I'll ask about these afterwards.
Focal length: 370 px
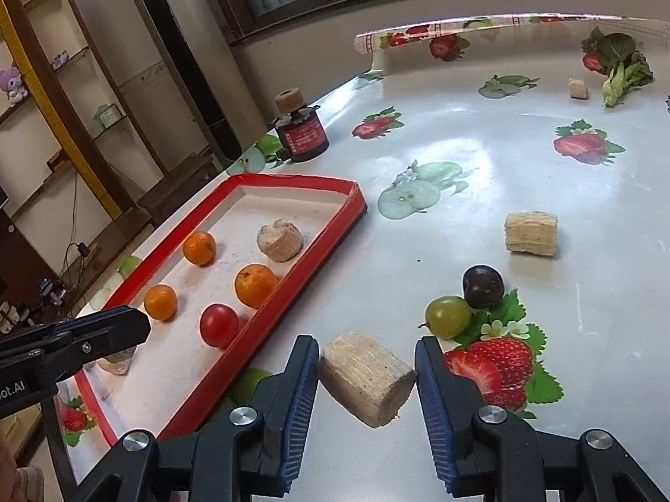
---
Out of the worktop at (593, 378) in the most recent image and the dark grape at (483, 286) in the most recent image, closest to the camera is the worktop.
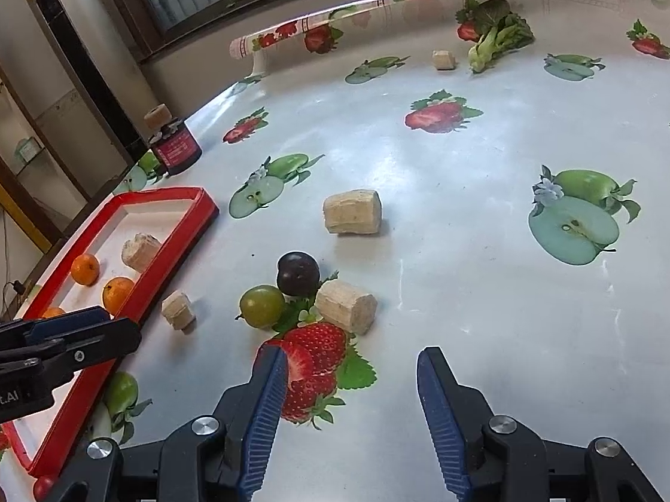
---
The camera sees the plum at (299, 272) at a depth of 22 centimetres.
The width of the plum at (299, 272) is 3 centimetres.
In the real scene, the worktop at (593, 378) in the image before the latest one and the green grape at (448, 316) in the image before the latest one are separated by 9 centimetres, point to point.
